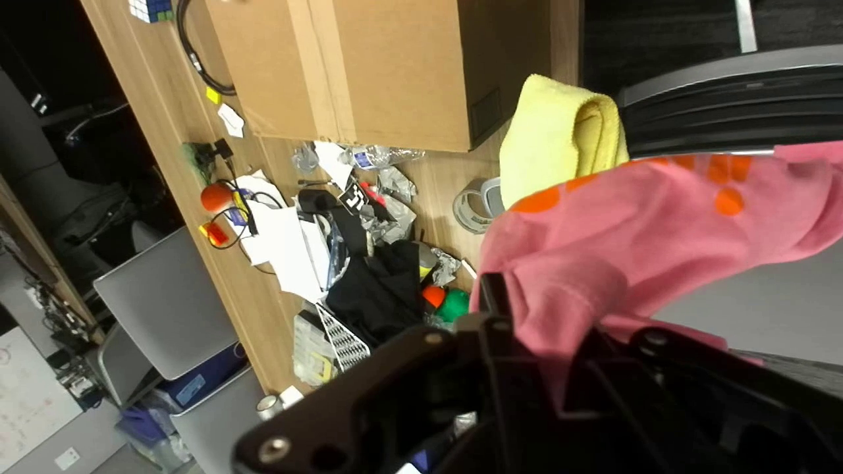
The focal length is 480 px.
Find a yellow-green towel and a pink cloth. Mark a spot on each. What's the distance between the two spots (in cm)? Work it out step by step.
Yellow-green towel: at (563, 145), depth ≈ 35.3 cm
Pink cloth: at (613, 242), depth ≈ 15.3 cm
Offset in the image plane ≈ 8.2 cm
Depth offset = 35.3 − 15.3 = 20.0 cm
Distance = √(offset in the image plane² + depth offset²) = √(8.2² + 20.0²) = 21.6 cm
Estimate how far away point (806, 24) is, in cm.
107.5
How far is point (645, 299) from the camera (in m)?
0.149
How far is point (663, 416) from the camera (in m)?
0.086
